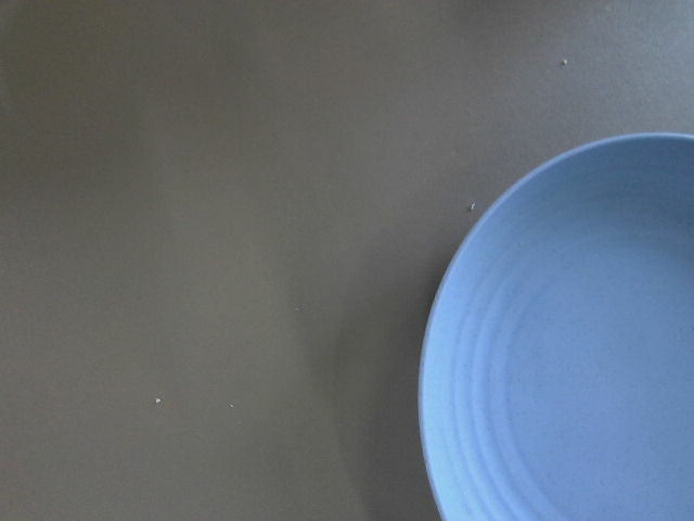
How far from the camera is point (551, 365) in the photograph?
9.02 inches

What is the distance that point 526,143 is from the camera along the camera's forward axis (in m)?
0.248

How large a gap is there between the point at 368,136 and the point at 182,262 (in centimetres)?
10.3

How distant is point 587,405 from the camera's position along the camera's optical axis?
228 mm

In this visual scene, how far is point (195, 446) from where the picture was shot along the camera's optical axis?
21.2 cm

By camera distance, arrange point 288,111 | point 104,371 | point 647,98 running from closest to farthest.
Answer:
point 104,371, point 288,111, point 647,98

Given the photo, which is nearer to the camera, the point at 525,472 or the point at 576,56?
the point at 525,472

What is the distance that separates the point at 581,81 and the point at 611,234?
0.080 m

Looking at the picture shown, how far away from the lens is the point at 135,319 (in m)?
0.217

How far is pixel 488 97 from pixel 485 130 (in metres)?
0.018

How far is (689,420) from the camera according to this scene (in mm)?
231

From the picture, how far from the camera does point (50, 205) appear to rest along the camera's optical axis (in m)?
0.220

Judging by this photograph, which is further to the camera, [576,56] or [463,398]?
[576,56]

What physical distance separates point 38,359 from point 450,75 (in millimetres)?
227

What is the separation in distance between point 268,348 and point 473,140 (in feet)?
0.454

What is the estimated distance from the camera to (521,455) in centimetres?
22.2

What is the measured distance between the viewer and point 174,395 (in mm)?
214

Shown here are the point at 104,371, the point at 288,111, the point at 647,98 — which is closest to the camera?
the point at 104,371

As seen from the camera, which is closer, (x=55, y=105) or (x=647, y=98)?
(x=55, y=105)

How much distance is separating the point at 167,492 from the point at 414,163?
18.0 cm

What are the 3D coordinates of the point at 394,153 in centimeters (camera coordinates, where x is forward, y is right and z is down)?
(24.0, 2.2, -5.2)

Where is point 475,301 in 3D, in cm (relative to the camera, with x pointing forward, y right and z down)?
(22.3, 5.7, 1.7)

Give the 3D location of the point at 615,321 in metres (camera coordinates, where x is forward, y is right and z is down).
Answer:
(0.236, 0.125, 0.027)
